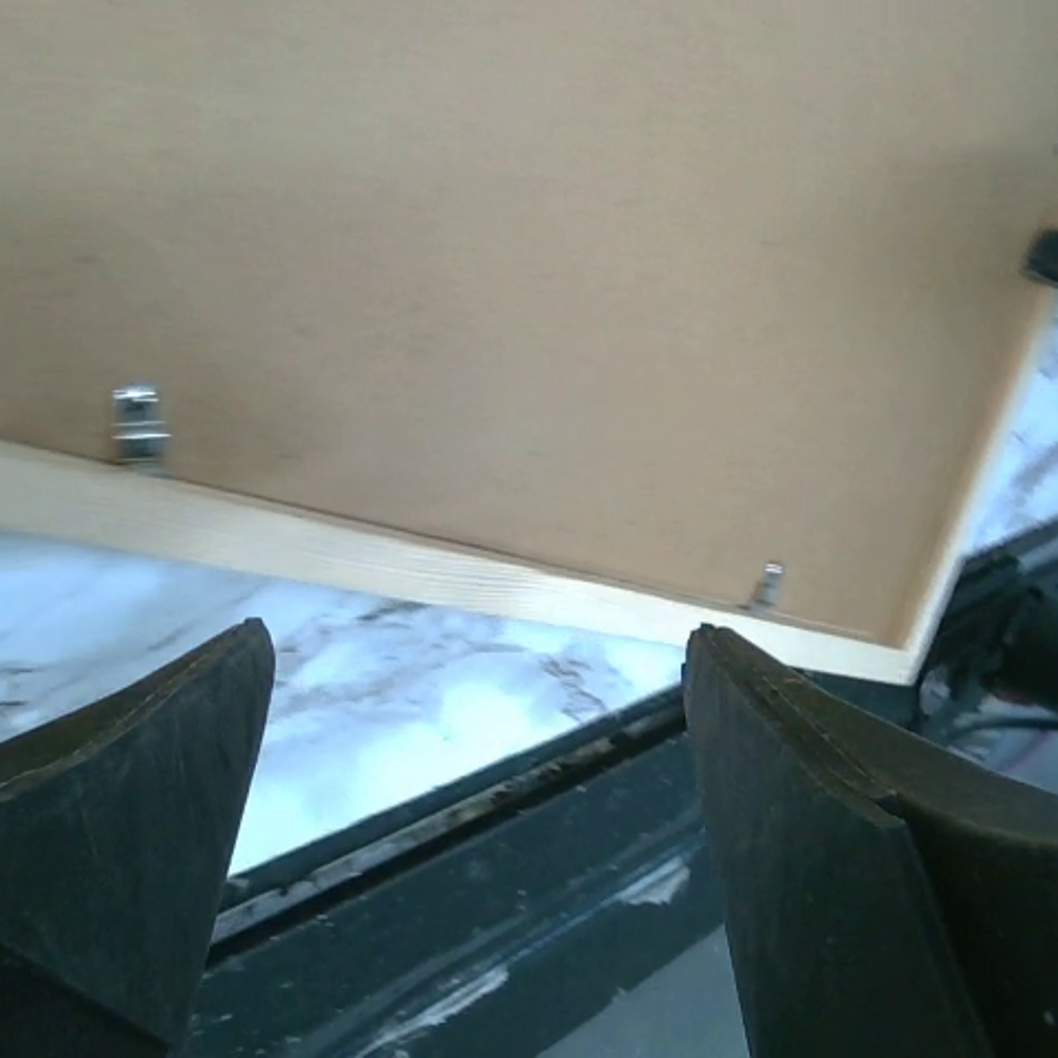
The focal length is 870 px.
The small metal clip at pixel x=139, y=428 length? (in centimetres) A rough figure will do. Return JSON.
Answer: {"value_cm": 2}
